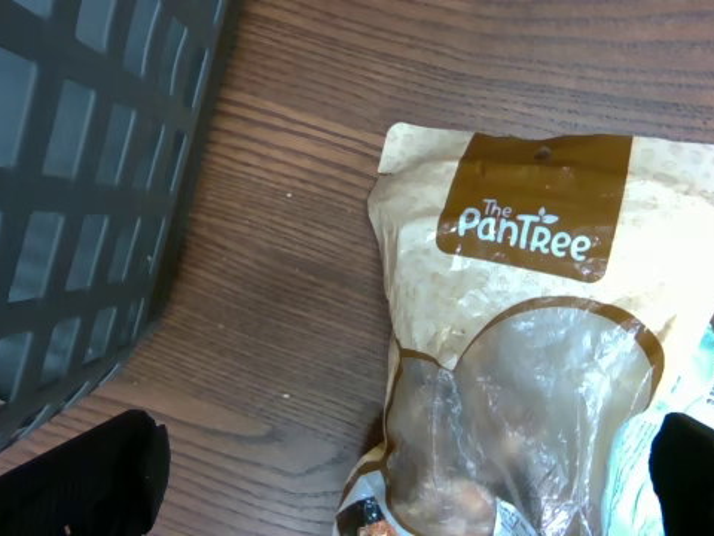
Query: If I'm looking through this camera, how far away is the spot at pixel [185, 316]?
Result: 26.6 cm
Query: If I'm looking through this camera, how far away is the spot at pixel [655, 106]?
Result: 22.3 cm
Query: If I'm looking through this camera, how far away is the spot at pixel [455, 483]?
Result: 19.6 cm
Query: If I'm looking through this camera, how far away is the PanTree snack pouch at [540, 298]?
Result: 19.1 cm
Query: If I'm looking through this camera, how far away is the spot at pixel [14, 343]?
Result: 14.2 cm
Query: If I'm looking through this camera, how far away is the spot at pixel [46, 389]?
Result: 16.4 cm
